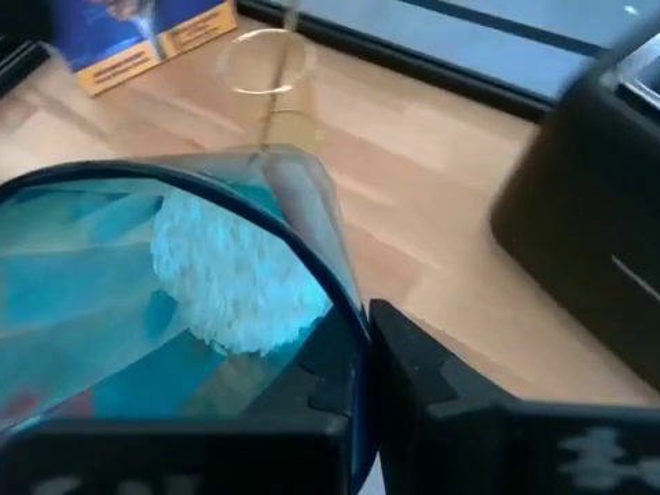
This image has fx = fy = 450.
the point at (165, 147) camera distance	48.3 centimetres
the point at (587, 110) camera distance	25.6 centimetres
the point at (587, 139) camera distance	26.4 centimetres
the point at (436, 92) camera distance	48.5 centimetres
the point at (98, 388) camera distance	13.1 centimetres
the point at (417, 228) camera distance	41.5 centimetres
